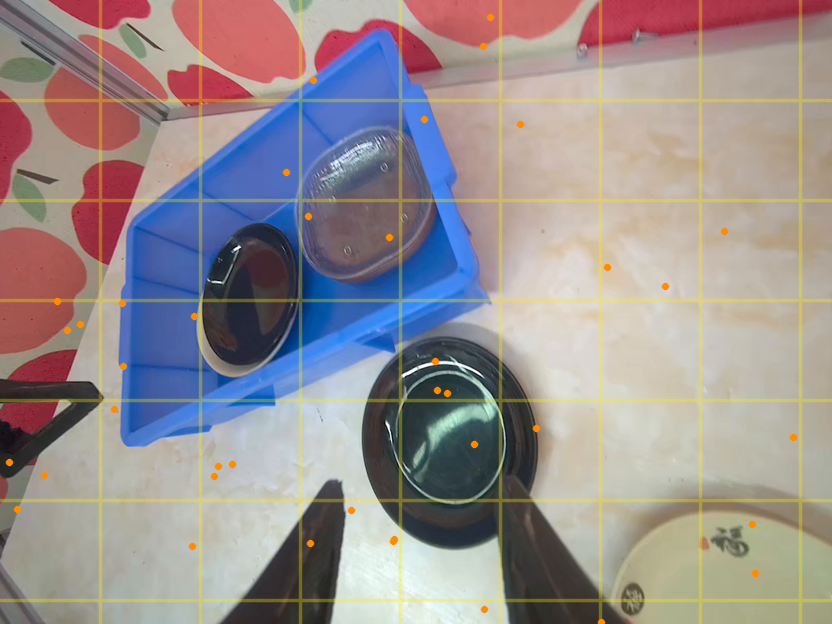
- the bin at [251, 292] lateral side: left
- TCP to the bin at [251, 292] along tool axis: 31.2 cm
